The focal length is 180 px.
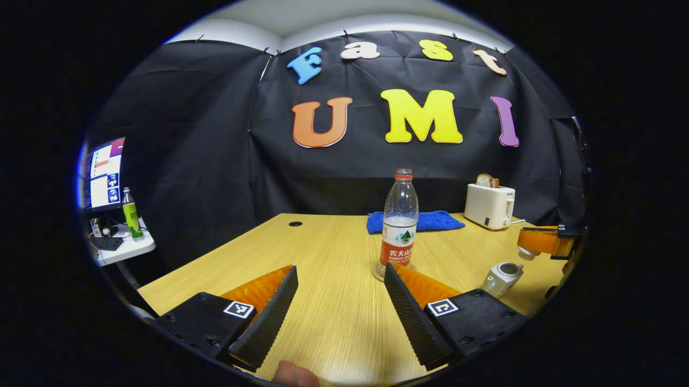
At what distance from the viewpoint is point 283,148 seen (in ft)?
2.335

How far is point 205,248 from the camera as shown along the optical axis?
53.9 centimetres

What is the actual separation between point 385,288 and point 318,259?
0.163 meters

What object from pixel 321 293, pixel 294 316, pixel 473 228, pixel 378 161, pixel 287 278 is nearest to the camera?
pixel 287 278

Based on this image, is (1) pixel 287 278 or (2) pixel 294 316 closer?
(1) pixel 287 278

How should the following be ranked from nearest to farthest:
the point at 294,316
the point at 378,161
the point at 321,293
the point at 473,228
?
the point at 294,316
the point at 321,293
the point at 473,228
the point at 378,161

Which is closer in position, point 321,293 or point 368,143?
point 321,293

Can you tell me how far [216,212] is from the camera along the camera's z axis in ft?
1.972

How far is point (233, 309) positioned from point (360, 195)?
63.6 centimetres

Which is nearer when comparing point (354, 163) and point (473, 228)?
point (473, 228)

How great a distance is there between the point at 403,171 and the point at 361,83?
2.114ft

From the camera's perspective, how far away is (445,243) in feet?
1.252

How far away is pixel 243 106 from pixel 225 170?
0.394m

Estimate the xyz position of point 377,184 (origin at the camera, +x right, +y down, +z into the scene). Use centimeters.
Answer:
(12.9, -5.7, 65.0)

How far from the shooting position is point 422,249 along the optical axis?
14.60 inches

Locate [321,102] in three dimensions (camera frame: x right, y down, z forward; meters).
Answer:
(-0.100, -0.486, 0.660)

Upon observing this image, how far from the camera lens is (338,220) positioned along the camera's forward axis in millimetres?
624

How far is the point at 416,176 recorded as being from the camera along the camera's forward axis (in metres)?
0.603

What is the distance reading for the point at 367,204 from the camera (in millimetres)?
679

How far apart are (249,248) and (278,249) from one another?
8.5cm

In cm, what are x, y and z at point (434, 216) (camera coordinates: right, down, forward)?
(31.6, 7.7, 54.2)

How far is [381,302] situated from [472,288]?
163mm

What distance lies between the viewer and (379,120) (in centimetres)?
61.4
